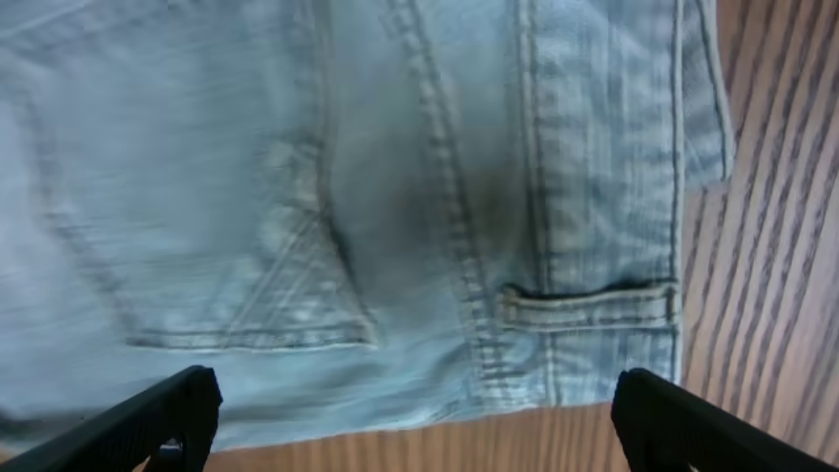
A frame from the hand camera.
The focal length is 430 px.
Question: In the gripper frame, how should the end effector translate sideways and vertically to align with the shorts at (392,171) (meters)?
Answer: The gripper should go 0.01 m left and 0.03 m up.

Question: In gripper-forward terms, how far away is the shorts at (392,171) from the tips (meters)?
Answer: 0.06 m from the fingertips.

